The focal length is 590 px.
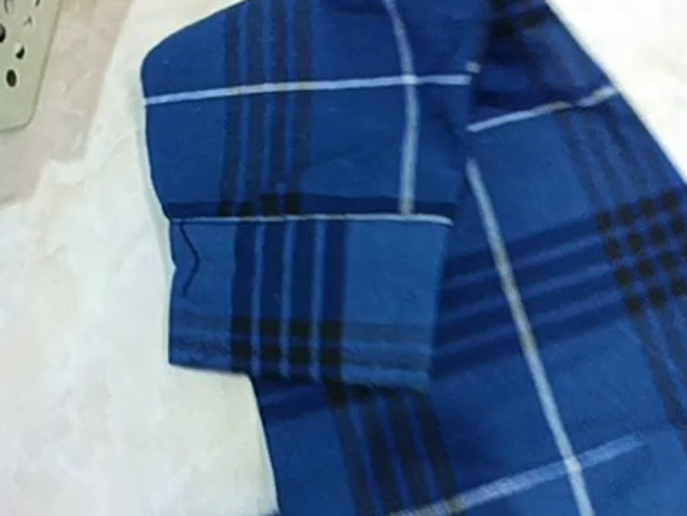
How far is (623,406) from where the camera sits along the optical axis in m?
0.171

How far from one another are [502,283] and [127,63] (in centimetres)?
18.5

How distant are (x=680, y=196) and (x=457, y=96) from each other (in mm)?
90

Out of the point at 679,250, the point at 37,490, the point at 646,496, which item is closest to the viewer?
the point at 646,496

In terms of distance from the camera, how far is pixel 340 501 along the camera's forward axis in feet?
0.579

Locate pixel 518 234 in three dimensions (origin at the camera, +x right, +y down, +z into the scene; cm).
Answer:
(6.0, -0.8, 19.6)

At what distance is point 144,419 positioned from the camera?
0.208 metres

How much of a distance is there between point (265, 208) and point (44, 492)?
14.9 centimetres

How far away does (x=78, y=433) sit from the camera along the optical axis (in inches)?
8.32

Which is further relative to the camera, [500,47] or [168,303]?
[168,303]

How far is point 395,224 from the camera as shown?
0.193 meters

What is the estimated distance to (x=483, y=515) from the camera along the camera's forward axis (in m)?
0.166

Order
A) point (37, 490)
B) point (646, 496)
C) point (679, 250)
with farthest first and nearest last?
point (37, 490) > point (679, 250) > point (646, 496)

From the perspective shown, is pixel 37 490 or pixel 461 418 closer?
pixel 461 418

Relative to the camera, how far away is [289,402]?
0.198 m

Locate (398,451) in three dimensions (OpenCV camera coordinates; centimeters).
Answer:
(1.8, 6.2, 18.2)

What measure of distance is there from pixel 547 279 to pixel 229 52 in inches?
5.40

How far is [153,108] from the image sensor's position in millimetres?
211

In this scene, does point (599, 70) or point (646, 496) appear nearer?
point (646, 496)

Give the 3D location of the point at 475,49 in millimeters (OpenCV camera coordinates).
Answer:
(41, -65, 172)

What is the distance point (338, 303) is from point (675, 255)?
0.118 m

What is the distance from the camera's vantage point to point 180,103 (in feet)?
0.682

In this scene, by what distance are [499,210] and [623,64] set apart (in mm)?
82
